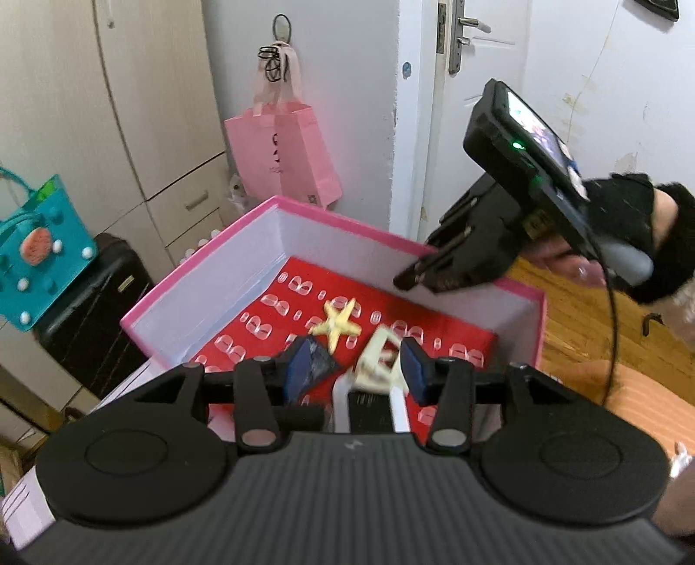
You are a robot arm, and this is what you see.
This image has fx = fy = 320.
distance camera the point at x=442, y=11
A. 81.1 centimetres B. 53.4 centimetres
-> B. 53.4 centimetres
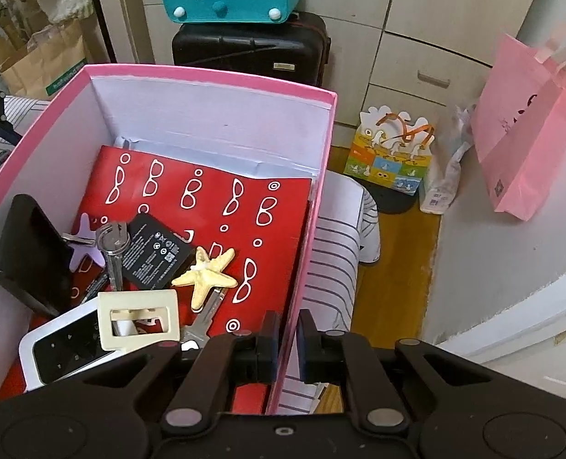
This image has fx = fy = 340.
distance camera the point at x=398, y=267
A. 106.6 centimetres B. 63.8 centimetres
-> A. 106.6 centimetres
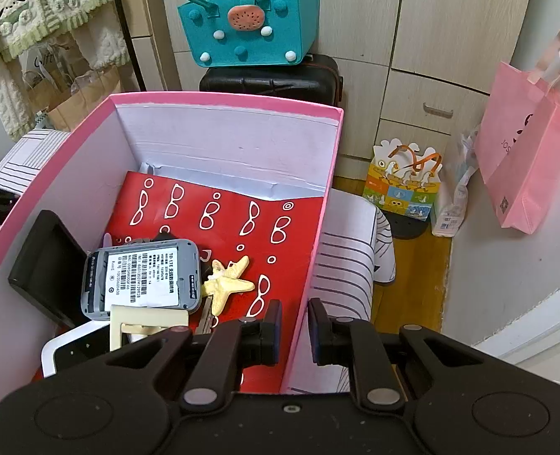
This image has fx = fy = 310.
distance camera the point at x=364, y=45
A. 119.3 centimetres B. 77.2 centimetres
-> B. 77.2 centimetres
